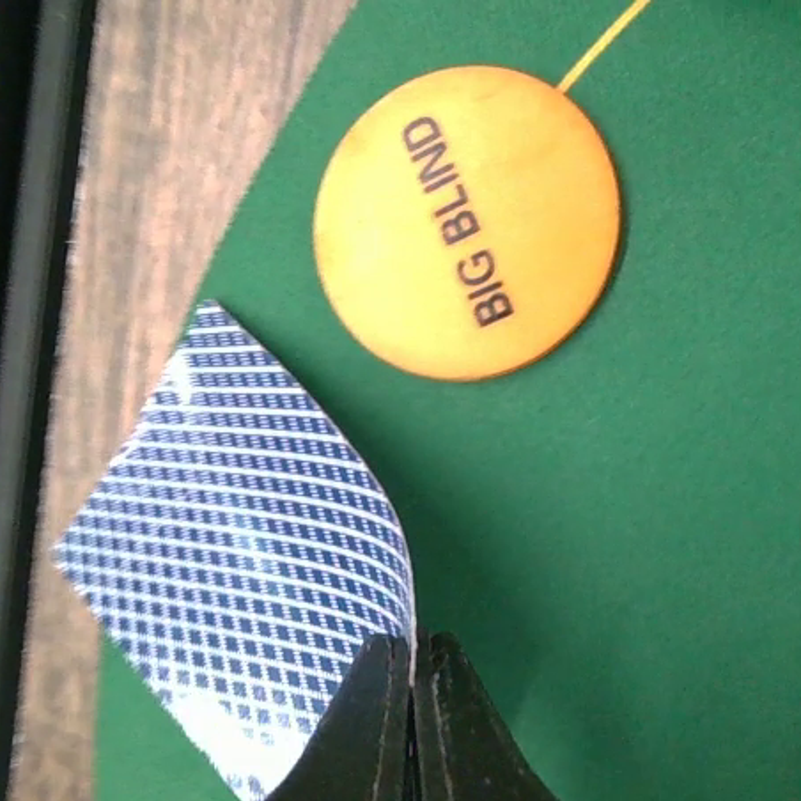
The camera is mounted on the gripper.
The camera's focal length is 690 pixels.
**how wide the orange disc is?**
4.9 centimeters.

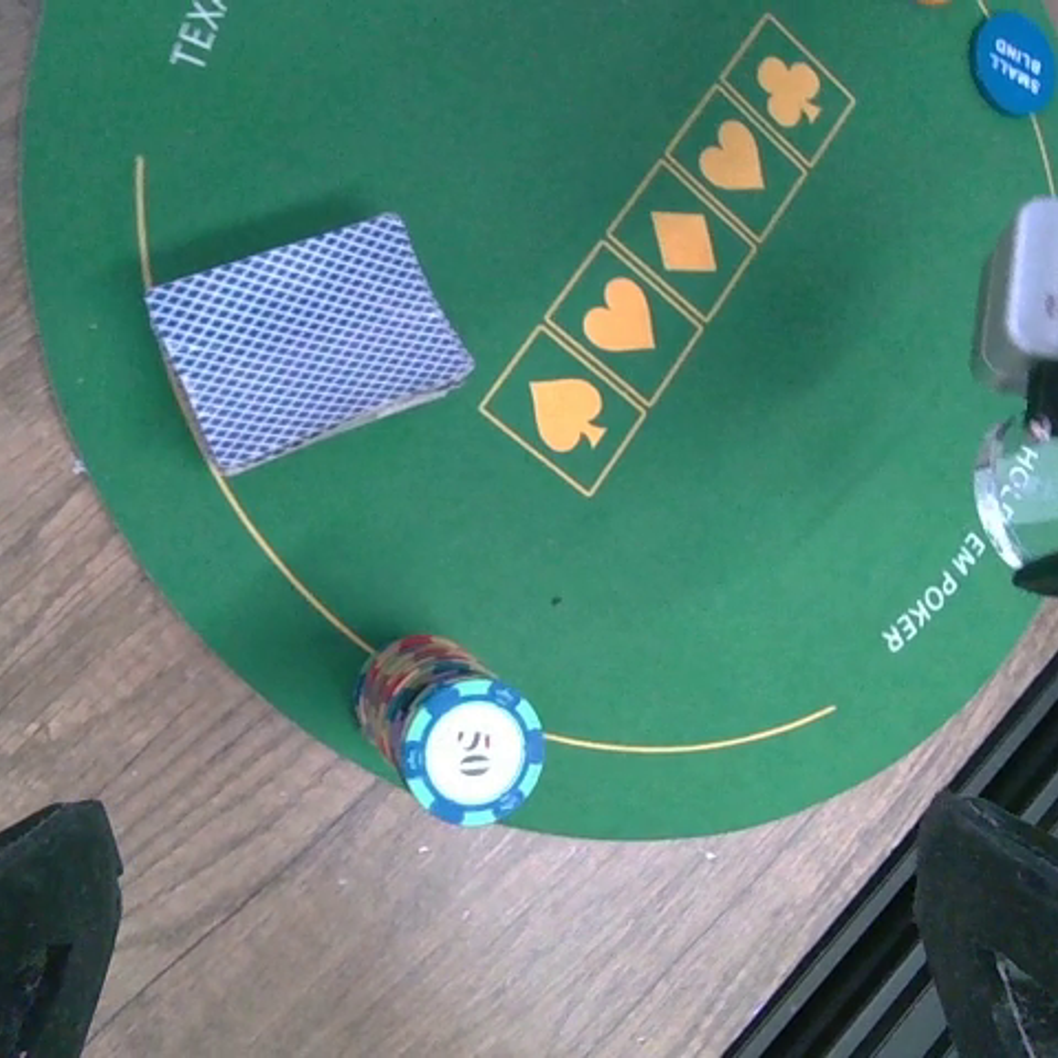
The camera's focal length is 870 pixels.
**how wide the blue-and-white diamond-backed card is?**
6.2 centimeters.

